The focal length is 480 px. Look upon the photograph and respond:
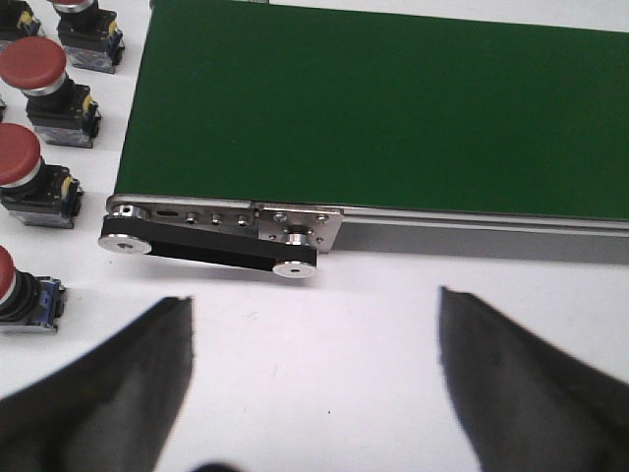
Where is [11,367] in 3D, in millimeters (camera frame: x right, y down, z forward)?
(-182, 92, 291)

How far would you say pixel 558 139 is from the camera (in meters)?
0.305

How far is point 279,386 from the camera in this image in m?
0.298

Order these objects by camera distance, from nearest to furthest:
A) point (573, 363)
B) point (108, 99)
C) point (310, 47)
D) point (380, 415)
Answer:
point (573, 363) < point (380, 415) < point (310, 47) < point (108, 99)

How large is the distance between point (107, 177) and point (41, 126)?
0.052 meters

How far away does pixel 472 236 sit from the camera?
338 mm

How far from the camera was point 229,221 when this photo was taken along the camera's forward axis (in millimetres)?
277

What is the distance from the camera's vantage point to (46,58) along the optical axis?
289mm

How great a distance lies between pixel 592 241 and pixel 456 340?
290 millimetres

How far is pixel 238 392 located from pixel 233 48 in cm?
21.6

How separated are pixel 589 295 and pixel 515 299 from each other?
53mm

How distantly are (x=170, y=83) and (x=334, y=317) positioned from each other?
0.181 m

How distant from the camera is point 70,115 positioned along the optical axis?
319 millimetres

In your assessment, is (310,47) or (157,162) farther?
(310,47)

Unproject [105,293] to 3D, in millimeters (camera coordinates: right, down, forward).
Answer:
(-135, 51, 312)

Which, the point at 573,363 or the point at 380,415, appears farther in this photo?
the point at 380,415

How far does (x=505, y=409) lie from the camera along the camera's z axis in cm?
9.3

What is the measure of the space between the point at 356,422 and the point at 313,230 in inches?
4.69

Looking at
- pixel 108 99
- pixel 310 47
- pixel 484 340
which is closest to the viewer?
pixel 484 340

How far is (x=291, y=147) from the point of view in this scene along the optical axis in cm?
28.7

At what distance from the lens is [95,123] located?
35.2 cm

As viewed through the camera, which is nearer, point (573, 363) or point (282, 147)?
point (573, 363)

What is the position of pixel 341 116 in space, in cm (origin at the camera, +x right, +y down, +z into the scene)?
(1.6, -6.1, 29.9)
